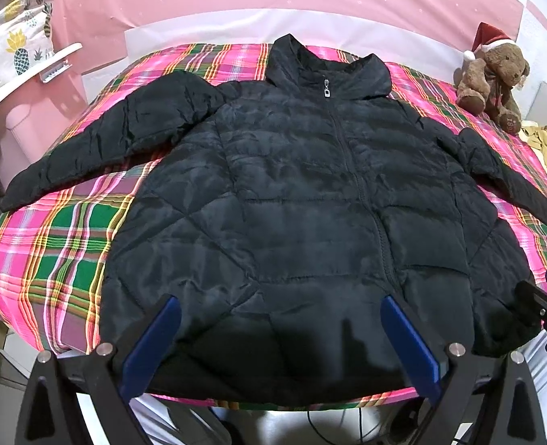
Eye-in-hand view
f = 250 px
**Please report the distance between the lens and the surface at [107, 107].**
About 45.4 cm

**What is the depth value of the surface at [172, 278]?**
About 18.2 cm

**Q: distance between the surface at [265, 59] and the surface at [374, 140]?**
About 50.6 cm

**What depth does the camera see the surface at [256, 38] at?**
About 75.1 cm

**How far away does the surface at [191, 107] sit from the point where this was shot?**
About 33.6 cm

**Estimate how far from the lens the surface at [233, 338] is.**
About 16.3 cm

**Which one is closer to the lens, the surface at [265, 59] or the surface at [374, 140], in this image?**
The surface at [374, 140]

